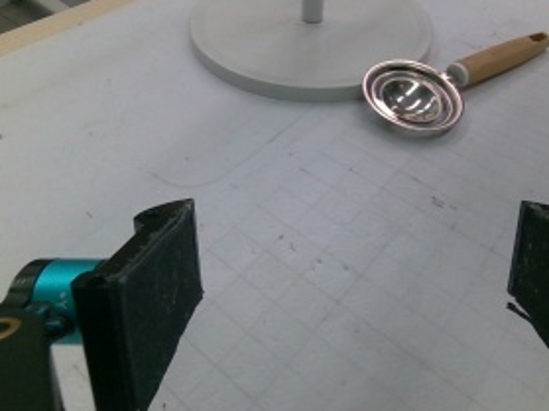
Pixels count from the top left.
The spot at (87, 246) has a depth from the camera of 23.5 cm.
Between the spot at (101, 81) and the spot at (77, 158), the object deeper in the scene is the spot at (101, 81).
Of the spot at (176, 140) and the spot at (410, 18), the one with the larger depth is the spot at (410, 18).
In this image, the depth of the spot at (182, 26) is roughly 38.4 cm.
The spot at (410, 18) lies at a distance from the spot at (101, 81) of about 26.2 cm.
The estimated distance from the spot at (77, 158) to the spot at (176, 140) is 6.1 cm.
The depth of the spot at (268, 380) is 18.6 cm.
